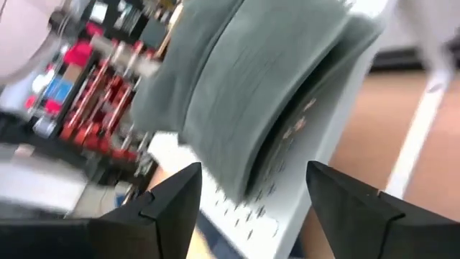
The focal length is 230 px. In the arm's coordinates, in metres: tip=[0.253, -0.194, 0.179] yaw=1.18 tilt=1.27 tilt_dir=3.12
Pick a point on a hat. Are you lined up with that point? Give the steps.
Hat: at (259, 85)
Spot straight below the gripper: (406, 247)
Error right in the image: about 0.011 m (measured parallel to the ground, though from here the point appears left of the landing spot)
Error up in the image: about 0.054 m
Image right, in the arm's axes = (cos(yaw), sin(yaw)) = (cos(1.18), sin(1.18)) = (0.381, 0.925)
Image up, in the arm's axes = (-sin(yaw), cos(yaw)) = (-0.925, 0.381)
Move = error right * image right + error up * image up = 0.011 * (0.381, 0.925) + 0.054 * (-0.925, 0.381) = (-0.046, 0.031) m
New position = tip + move = (0.253, -0.194) + (-0.046, 0.031) = (0.207, -0.163) m
Distance to move = sqrt((-0.046)^2 + 0.031^2) = 0.055 m
Lined up (within 0.02 m)? 0.055 >= 0.02, so no
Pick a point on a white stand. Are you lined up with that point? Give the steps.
White stand: at (293, 185)
Spot straight below the gripper: (406, 247)
Error right in the image: about -0.006 m
Error up in the image: about 0.010 m
Image right, in the arm's axes = (cos(yaw), sin(yaw)) = (cos(1.18), sin(1.18)) = (0.381, 0.925)
Image up, in the arm's axes = (-sin(yaw), cos(yaw)) = (-0.925, 0.381)
Move = error right * image right + error up * image up = -0.006 * (0.381, 0.925) + 0.010 * (-0.925, 0.381) = (-0.012, -0.002) m
New position = tip + move = (0.253, -0.194) + (-0.012, -0.002) = (0.241, -0.196) m
Distance to move = sqrt((-0.012)^2 + (-0.002)^2) = 0.012 m
Lined up (within 0.02 m)? 0.012 < 0.02, so yes
